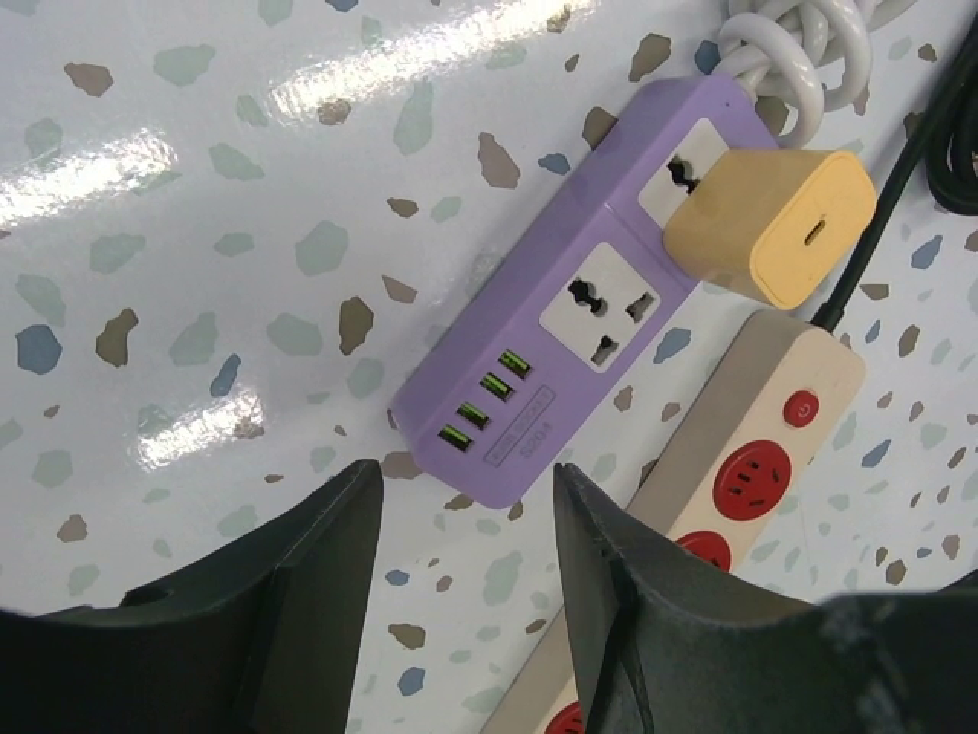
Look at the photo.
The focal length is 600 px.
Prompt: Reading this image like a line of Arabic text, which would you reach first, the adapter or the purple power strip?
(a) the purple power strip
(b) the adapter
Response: (b)

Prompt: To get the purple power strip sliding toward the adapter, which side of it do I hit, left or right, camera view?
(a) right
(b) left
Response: (b)

